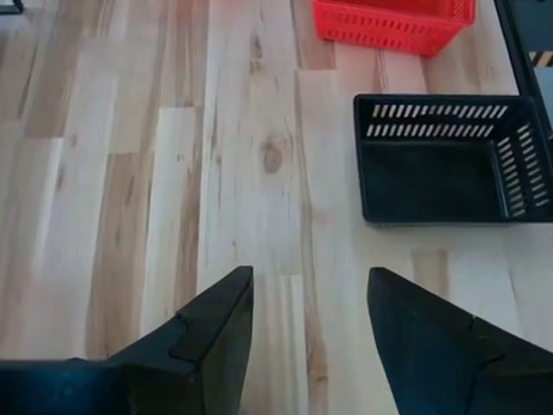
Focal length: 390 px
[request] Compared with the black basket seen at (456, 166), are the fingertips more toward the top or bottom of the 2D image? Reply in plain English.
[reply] The fingertips are closer to the bottom edge than the black basket seen at (456, 166).
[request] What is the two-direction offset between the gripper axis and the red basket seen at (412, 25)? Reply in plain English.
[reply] Aiming the tool tip at the red basket seen at (412, 25) without moving forward requires 110 mm right and 103 mm up.
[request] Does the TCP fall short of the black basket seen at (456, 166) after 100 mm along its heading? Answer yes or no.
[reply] Yes.
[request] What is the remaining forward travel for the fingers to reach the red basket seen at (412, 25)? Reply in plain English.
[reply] The red basket seen at (412, 25) lies ahead of the gripper tips, along the gripper axis, by 304 mm.
